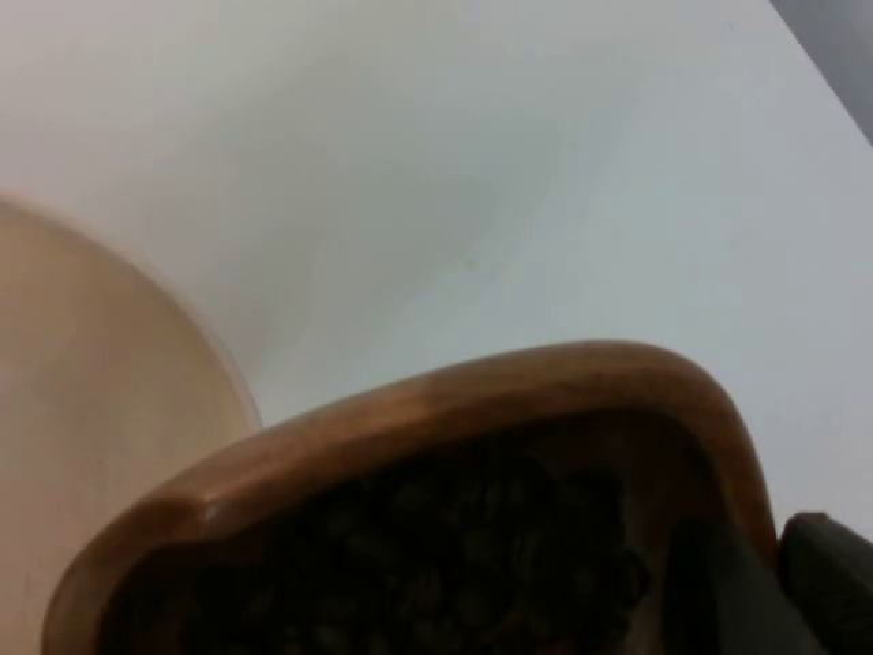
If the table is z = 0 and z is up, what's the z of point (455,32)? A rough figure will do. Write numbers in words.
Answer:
zero centimetres
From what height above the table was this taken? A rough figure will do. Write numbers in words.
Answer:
thirty-three centimetres
